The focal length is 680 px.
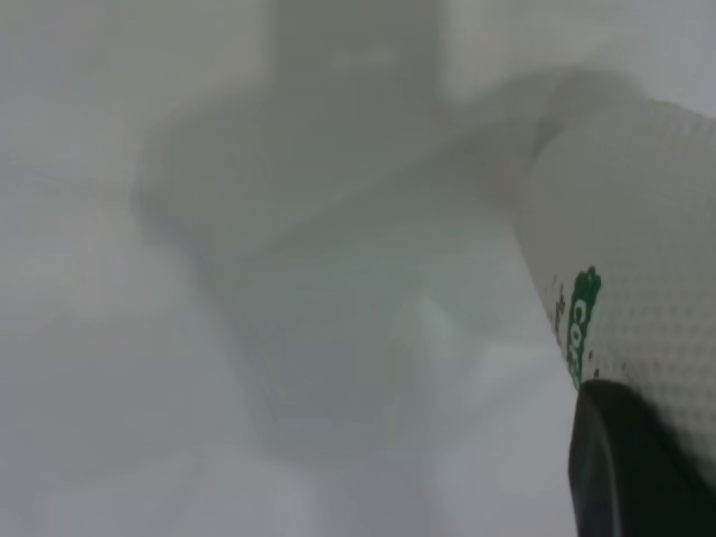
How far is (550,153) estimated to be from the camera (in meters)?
0.208

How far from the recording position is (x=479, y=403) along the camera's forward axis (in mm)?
264

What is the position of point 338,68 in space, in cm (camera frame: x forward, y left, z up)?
(21.4, 0.8, 6.5)

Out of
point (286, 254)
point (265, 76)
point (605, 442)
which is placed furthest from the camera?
point (286, 254)

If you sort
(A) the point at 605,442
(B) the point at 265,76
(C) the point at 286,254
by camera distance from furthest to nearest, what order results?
(C) the point at 286,254 > (B) the point at 265,76 > (A) the point at 605,442

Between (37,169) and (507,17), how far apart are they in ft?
0.506

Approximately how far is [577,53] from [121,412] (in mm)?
201

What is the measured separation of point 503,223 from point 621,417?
13.3 centimetres

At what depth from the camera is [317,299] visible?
0.796ft

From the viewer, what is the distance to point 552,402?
26.6 cm

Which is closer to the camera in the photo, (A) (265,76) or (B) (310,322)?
(A) (265,76)

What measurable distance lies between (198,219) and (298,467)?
0.106 meters

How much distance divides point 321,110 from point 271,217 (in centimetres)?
3.9

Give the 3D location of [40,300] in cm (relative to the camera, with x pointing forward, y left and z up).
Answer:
(23.6, 11.1, -0.8)

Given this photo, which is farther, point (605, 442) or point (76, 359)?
point (76, 359)

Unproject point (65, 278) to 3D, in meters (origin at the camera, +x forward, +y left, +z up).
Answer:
(0.233, 0.101, 0.000)

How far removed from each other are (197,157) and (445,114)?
81 mm

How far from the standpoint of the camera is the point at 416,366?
0.256 m

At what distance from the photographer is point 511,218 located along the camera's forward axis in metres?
0.236

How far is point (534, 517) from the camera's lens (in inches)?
11.32

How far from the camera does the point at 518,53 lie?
0.708 ft

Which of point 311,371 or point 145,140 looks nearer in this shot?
point 145,140

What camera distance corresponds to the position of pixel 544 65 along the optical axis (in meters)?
0.218
